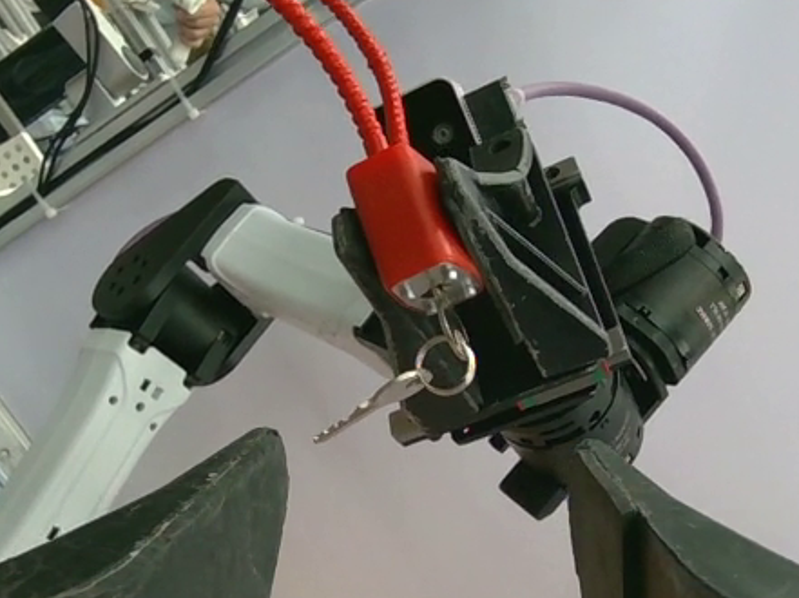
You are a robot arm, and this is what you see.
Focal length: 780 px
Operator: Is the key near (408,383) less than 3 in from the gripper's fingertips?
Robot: yes
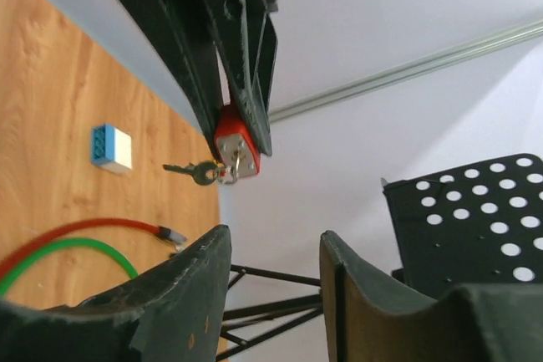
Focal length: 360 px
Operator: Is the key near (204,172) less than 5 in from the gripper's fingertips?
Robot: yes
